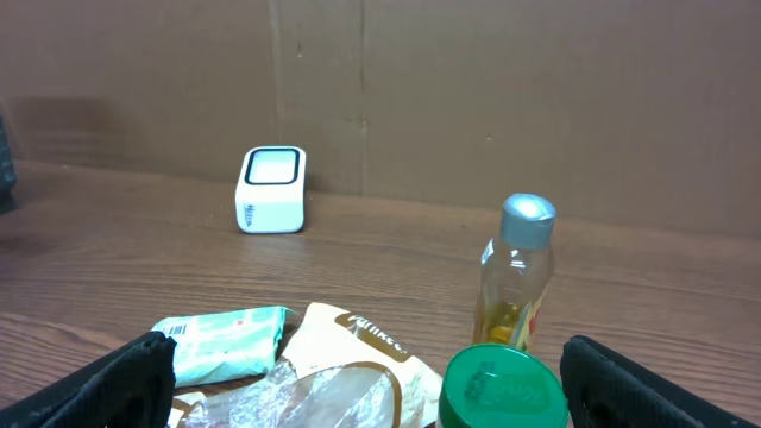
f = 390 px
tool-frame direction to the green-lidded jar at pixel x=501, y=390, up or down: down
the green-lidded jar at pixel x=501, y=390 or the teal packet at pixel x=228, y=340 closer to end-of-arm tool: green-lidded jar
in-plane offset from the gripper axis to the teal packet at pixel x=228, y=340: left by 121 mm, then down by 153 mm
